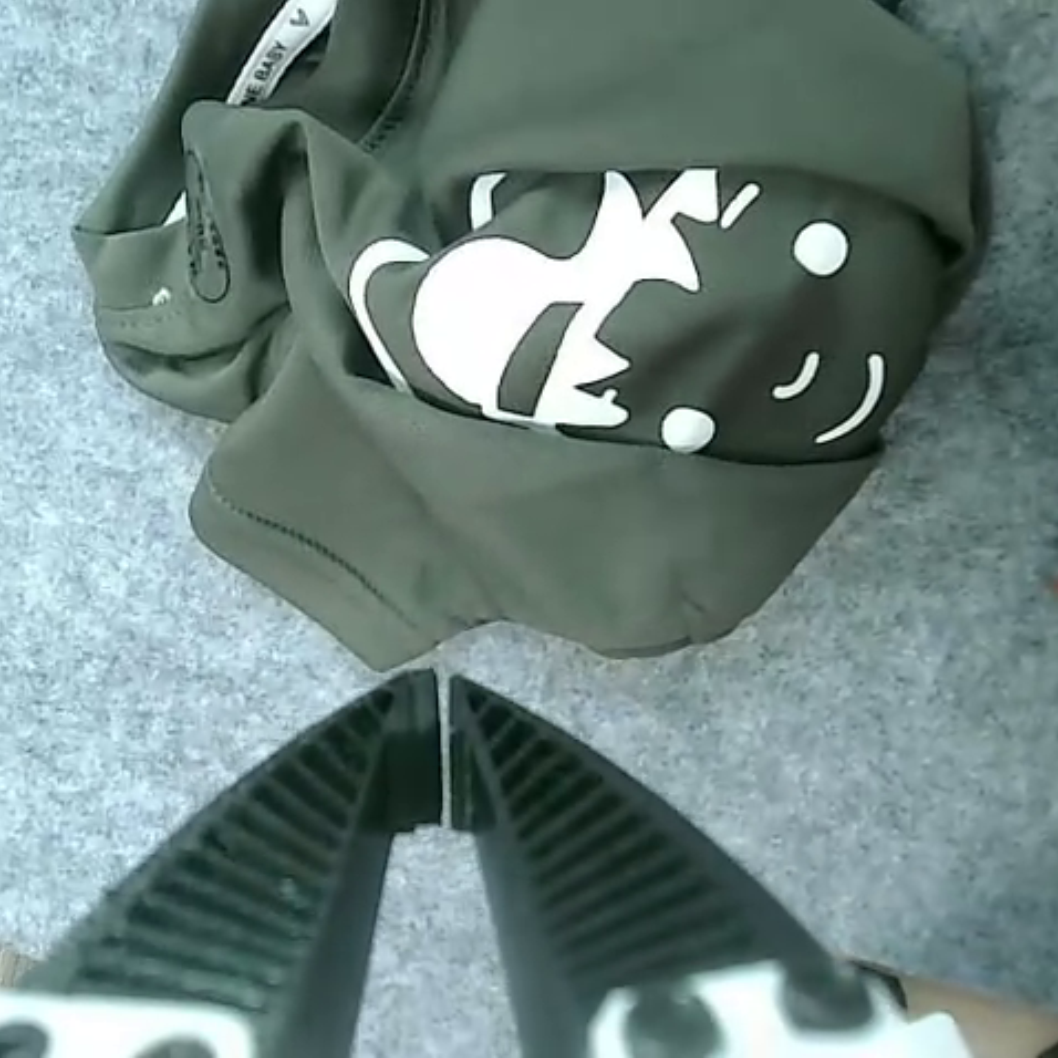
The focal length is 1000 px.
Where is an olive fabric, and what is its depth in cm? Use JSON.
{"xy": [552, 295], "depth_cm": 19.4}
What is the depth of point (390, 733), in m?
0.120
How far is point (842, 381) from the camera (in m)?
0.197
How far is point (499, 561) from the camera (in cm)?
21.5
